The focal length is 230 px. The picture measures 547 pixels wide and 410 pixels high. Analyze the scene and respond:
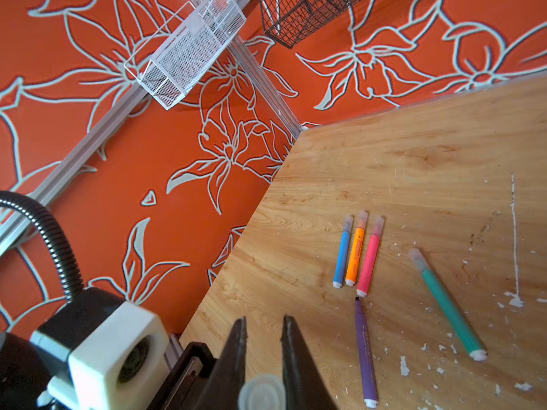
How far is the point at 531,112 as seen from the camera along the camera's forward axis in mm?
363

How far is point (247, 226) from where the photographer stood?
69.3 cm

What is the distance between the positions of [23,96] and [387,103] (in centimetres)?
79.7

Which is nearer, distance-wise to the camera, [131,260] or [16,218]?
[16,218]

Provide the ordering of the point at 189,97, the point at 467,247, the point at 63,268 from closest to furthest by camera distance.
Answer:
the point at 63,268 → the point at 467,247 → the point at 189,97

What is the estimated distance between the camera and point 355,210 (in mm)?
471

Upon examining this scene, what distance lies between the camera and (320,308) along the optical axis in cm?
40.2

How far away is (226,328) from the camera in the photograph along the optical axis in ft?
1.69

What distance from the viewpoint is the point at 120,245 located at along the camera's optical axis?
0.54 meters

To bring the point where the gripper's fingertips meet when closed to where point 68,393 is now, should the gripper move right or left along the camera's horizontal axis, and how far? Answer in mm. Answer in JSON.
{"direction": "left", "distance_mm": 91}

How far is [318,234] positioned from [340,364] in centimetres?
22.2

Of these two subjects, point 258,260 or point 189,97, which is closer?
point 258,260

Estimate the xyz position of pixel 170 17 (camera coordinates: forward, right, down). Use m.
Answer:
(0.569, -0.265, -0.452)

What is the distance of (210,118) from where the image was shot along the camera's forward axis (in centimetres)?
65.6

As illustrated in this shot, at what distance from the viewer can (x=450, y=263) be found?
0.32 m

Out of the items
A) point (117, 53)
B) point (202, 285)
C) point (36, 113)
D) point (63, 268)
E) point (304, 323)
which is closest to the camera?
point (63, 268)

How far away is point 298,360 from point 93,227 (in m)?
0.60

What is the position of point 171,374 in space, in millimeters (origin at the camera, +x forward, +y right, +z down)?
(159, -71, 110)

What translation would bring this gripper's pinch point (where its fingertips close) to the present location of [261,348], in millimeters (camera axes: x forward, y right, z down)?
(336, -19, 201)

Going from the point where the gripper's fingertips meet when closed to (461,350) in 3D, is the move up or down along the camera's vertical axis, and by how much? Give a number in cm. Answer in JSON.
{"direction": "down", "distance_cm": 10.4}

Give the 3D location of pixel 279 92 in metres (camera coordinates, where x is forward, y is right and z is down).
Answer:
(0.761, 0.019, -0.353)

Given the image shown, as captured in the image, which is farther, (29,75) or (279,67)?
(279,67)

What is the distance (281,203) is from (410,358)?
420 mm

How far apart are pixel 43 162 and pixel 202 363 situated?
529mm

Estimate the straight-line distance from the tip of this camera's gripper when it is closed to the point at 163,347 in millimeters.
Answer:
62

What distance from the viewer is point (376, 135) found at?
1.825 feet

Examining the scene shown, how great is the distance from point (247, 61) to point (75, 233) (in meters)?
0.62
